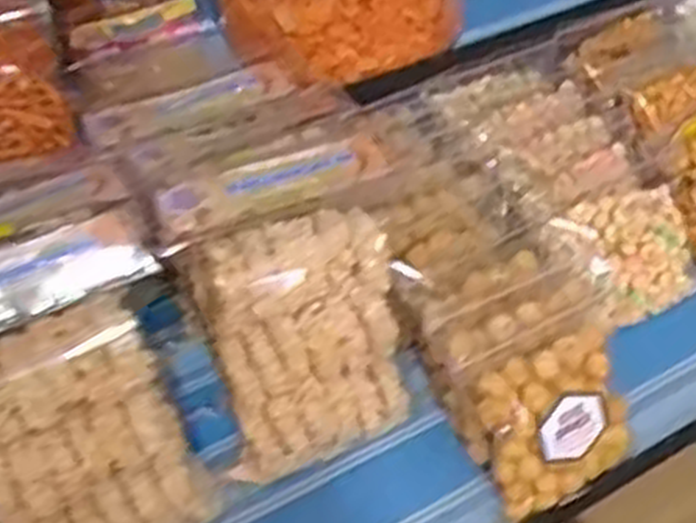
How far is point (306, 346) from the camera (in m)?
0.74
